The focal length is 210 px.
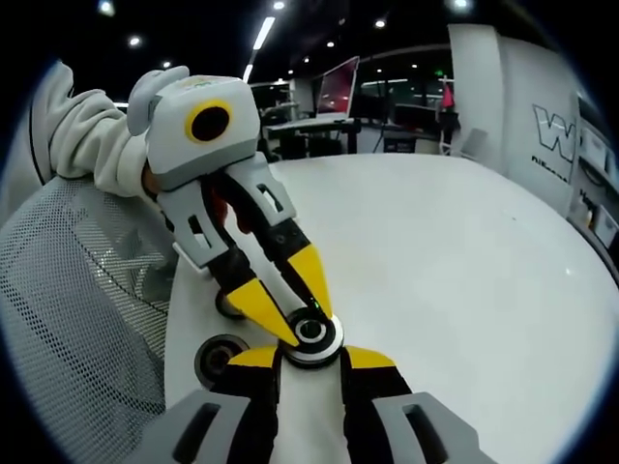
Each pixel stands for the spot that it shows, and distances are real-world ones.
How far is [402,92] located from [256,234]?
3.296 m

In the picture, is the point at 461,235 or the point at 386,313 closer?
the point at 386,313

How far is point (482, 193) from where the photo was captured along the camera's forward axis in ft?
1.238

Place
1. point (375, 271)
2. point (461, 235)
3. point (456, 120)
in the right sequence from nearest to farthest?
point (375, 271), point (461, 235), point (456, 120)

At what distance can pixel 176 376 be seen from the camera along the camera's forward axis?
0.102m

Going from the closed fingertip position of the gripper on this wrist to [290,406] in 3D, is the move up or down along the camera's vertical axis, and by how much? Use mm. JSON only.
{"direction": "down", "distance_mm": 36}

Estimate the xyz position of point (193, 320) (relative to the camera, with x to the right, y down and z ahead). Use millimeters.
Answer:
(-101, 64, 145)

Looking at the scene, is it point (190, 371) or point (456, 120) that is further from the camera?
point (456, 120)

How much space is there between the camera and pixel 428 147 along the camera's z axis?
5.991 feet

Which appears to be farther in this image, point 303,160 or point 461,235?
point 303,160

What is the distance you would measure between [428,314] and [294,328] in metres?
0.110

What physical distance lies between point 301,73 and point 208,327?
442.0cm

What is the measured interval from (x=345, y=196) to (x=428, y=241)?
158mm

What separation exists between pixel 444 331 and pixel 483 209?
0.330 m

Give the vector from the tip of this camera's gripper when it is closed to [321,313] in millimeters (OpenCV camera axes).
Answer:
(2, -18, 0)

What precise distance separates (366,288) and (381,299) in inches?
0.68

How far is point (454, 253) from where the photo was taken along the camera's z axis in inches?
7.94

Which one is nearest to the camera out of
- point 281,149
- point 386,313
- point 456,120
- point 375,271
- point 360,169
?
point 386,313

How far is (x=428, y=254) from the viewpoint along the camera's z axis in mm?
203

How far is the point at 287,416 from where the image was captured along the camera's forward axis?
9.0 centimetres

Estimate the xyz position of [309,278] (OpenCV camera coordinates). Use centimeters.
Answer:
(-0.1, 2.1, 12.3)

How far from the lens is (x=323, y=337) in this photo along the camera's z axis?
117 millimetres

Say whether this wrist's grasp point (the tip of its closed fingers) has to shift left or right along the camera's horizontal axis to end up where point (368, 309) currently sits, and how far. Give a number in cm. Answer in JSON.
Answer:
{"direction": "right", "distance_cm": 4.1}

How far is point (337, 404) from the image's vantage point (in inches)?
3.75

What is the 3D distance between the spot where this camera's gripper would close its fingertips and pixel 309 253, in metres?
0.057

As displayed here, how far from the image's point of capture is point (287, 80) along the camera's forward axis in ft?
9.916

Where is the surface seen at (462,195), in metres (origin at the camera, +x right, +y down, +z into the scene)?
(0.331, -0.109, 0.351)
